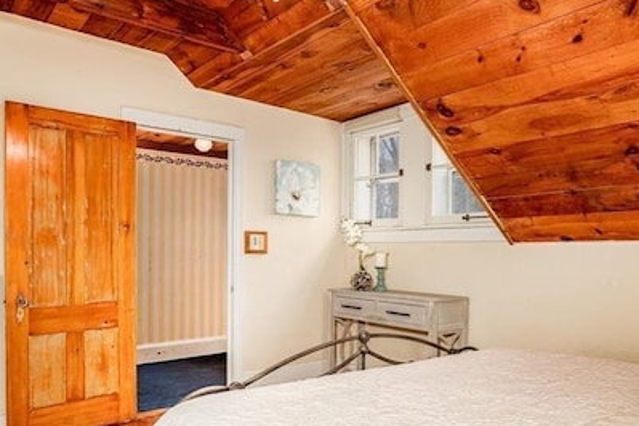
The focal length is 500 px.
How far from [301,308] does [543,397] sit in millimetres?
3011

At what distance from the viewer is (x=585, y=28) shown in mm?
1886

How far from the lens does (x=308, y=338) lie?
4.38 m

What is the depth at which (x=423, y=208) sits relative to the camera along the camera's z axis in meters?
3.86

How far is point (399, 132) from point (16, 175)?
2733mm

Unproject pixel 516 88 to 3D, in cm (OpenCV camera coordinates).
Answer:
(88, -55, 223)

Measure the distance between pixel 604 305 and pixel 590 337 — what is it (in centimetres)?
21

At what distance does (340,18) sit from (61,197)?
199 cm

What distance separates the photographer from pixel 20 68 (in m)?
3.16

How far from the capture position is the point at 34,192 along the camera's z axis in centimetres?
308

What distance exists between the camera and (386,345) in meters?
3.97

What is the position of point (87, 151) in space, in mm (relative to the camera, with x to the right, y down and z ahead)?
(-1470, -378, 3280)

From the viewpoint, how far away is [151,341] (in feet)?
17.2

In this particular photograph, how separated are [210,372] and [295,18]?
3.40 metres

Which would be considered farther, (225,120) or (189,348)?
(189,348)

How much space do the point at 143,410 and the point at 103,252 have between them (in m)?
1.22

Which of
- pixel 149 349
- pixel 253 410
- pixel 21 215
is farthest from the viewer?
pixel 149 349

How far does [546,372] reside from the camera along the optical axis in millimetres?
1809

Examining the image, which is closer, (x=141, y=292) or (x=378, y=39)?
(x=378, y=39)

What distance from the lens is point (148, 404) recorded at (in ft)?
12.2

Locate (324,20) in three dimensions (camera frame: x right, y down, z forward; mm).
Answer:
(31, -993, 2680)

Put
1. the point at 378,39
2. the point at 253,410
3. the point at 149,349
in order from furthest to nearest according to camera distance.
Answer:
1. the point at 149,349
2. the point at 378,39
3. the point at 253,410

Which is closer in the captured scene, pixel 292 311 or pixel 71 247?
pixel 71 247
